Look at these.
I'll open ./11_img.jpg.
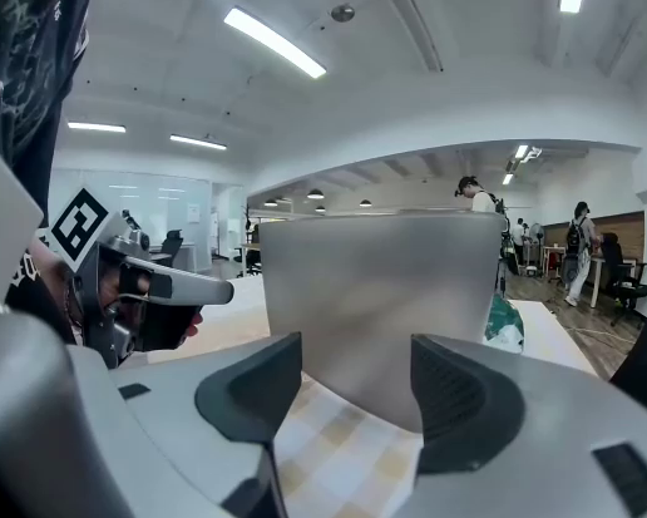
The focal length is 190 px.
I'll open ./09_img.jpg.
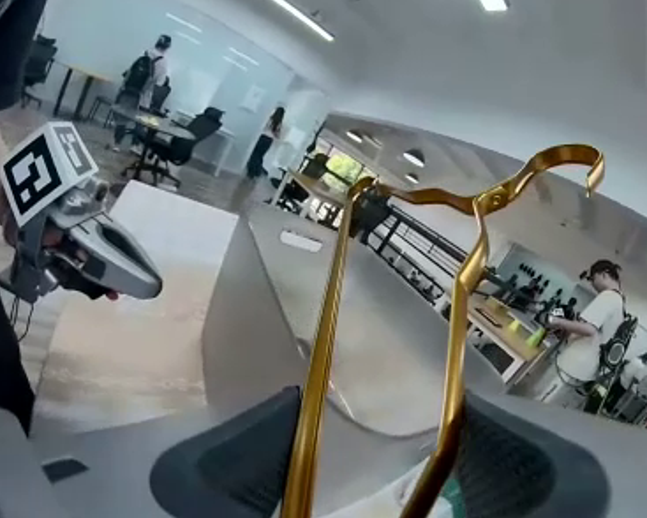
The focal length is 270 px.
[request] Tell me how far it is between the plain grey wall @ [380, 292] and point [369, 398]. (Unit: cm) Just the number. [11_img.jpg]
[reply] 15
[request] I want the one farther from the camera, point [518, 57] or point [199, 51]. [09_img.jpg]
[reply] point [199, 51]
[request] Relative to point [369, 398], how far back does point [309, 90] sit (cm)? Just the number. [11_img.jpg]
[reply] 294
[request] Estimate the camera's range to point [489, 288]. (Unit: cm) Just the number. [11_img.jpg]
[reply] 10
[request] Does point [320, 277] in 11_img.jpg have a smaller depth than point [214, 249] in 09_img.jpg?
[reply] Yes.
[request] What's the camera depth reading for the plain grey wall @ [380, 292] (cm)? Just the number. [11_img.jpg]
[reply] 14
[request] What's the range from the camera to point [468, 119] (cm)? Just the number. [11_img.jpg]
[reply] 181
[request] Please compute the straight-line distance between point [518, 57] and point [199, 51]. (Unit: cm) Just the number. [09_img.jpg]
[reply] 570
